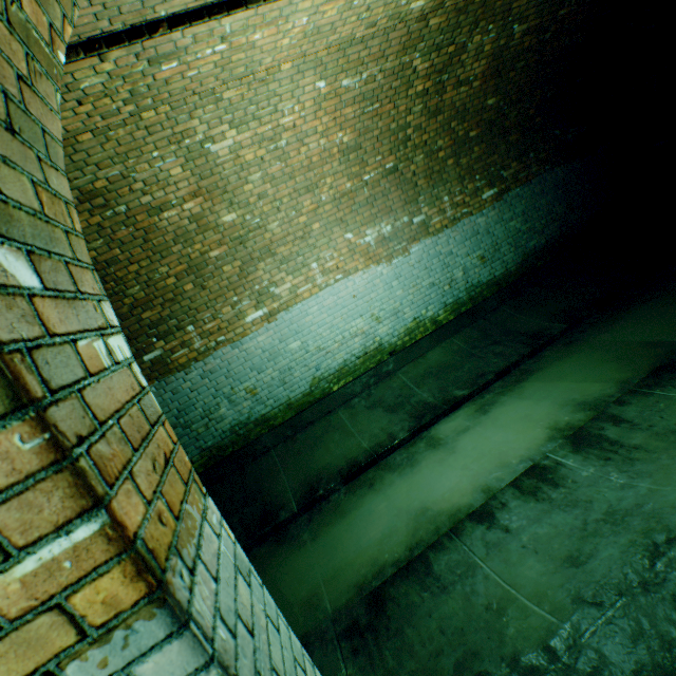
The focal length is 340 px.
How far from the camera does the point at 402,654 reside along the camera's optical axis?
7.54ft

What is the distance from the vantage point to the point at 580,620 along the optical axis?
1.80m

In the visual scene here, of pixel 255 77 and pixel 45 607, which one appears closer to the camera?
pixel 45 607

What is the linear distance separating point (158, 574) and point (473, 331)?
642cm

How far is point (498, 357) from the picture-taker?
5535mm

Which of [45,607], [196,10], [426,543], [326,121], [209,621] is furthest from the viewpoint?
[326,121]

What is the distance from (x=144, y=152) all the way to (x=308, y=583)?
4872 millimetres

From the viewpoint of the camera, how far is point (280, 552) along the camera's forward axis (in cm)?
399

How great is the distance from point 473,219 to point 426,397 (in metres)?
3.62

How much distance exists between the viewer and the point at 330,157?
5.06 m

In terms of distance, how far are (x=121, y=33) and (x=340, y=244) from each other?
3.71m

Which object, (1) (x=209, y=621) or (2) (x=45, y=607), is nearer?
(2) (x=45, y=607)

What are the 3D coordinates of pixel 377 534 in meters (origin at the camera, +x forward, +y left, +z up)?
(3.56, -0.42, -2.08)

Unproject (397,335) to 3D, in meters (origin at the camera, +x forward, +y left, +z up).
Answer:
(6.24, -1.10, 0.05)

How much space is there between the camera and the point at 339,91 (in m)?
4.40

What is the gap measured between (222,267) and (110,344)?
4545mm

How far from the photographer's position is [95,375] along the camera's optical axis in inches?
28.0

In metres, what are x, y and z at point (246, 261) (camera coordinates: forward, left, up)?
(5.23, 1.41, 1.18)

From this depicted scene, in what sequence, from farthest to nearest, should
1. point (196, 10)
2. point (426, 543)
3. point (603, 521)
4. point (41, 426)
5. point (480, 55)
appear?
point (480, 55) → point (426, 543) → point (196, 10) → point (603, 521) → point (41, 426)

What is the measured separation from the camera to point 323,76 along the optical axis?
4098 millimetres

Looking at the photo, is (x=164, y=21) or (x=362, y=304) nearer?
(x=164, y=21)

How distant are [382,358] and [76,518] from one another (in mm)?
5802

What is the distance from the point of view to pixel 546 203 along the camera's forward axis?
22.9 ft
